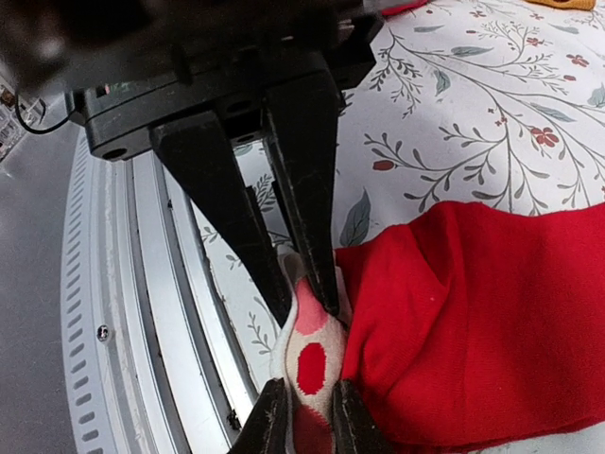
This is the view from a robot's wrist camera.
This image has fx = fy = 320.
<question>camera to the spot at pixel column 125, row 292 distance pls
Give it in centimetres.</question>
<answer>16.9</answer>
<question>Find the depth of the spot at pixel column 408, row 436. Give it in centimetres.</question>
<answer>8.5</answer>
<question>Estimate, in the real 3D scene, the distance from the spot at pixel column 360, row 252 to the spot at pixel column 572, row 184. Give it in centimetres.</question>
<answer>10.9</answer>
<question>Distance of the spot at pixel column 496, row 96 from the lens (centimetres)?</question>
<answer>15.4</answer>
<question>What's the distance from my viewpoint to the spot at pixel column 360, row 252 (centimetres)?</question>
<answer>12.8</answer>
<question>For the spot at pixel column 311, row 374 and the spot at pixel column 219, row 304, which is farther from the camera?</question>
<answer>spot at pixel column 219, row 304</answer>
